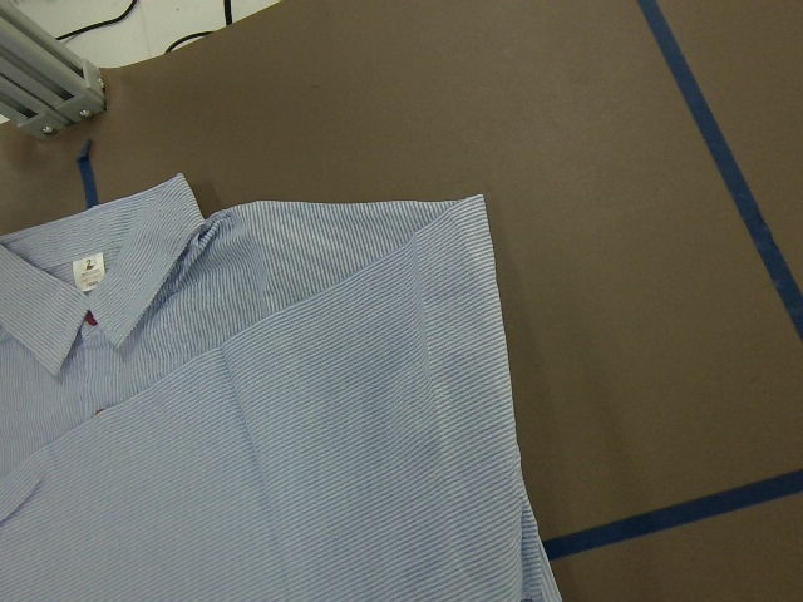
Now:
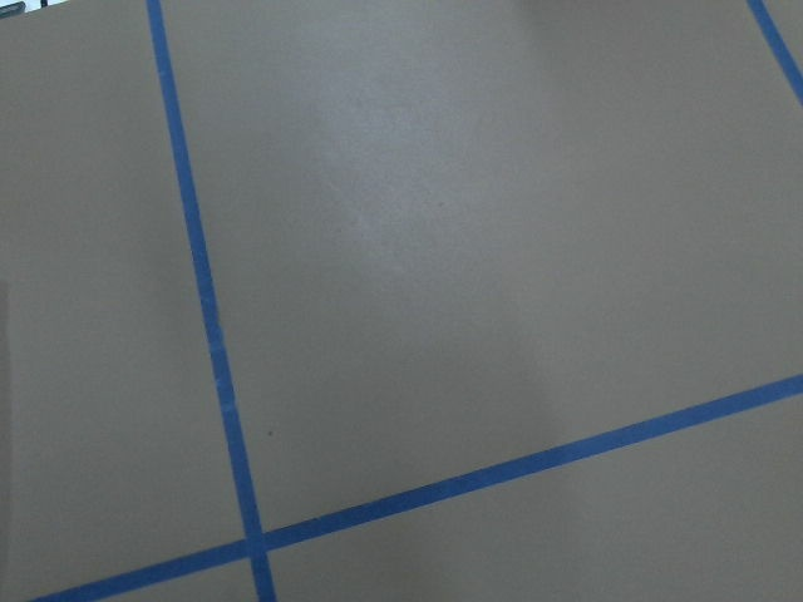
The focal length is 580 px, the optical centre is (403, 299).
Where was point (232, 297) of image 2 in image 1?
[771, 190]
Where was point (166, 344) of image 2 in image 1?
[700, 247]
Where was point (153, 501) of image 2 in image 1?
[728, 415]
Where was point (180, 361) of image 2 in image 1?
[722, 264]
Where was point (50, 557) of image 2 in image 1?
[617, 478]
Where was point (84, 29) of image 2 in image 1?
out of view
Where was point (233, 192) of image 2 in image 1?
[743, 76]
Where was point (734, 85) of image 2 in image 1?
out of view
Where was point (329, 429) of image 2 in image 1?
out of view
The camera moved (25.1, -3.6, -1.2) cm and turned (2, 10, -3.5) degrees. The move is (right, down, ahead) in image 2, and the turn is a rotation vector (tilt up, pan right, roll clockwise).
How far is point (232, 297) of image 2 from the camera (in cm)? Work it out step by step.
In image 1: (771, 190)
Lens distortion: small
Without the rotation = (771, 190) rotated by (-2, -10, 3.5) degrees = (645, 237)
Shift in x = 645 - 232 = 413 px
Pixels from centre = 645 - 403 = 242 px
Depth = (focal length * move right - pixels from centre * move ahead) / shift = (580 * 25.1 - 242 * (-1.2)) / 413 = (14558 - (-290.4)) / 413 = 14848.4 / 413 = 36.0 cm
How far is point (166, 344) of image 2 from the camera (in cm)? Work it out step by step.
In image 1: (700, 247)
Lens distortion: small
Without the rotation = (700, 247) rotated by (-2, -10, 3.5) degrees = (583, 284)
Shift in x = 583 - 166 = 417 px
Pixels from centre = 583 - 403 = 180 px
Depth = (focal length * move right - pixels from centre * move ahead) / shift = (580 * 25.1 - 180 * (-1.2)) / 417 = (14558 - (-216)) / 417 = 14774 / 417 = 35.4 cm
